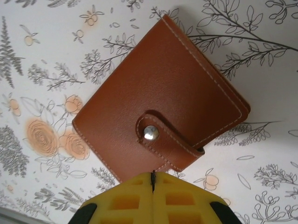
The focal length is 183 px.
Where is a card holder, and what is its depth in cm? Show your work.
Position in the image: (158, 93)
Endpoints: (116, 68), (198, 157)
Size in the image = sqrt((198 - 116)^2 + (157 - 68)^2) = 121 px
Physical size: about 7.7 cm
Distance from the camera = focal length * physical size / size in the image = 183 * 7.7 / 121 = 11.6 cm
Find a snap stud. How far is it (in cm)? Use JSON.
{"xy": [150, 133], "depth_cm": 11.5}
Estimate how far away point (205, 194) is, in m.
0.067
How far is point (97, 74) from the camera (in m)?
0.140
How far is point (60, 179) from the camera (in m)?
0.187
